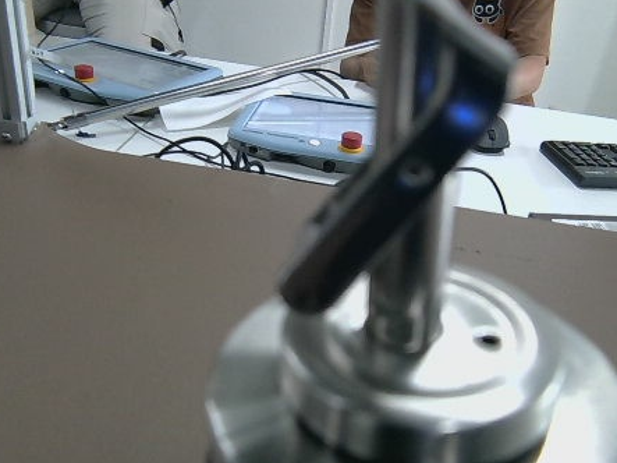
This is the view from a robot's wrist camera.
<question>How far does the spot at x=585, y=234 lie from the point of view of this shot in cm?</question>
<answer>58 centimetres.</answer>
<question>is the spot at x=188, y=350 closer than 100 centimetres to the camera</question>
<answer>Yes.</answer>
<question>how far is it the spot at x=350, y=352 to the spot at x=477, y=306
(Unit: cm)</question>
<answer>3 centimetres.</answer>
<question>Which object lies further away from the lens, the spot at x=304, y=208 or the spot at x=350, y=352?</question>
<answer>The spot at x=304, y=208.</answer>
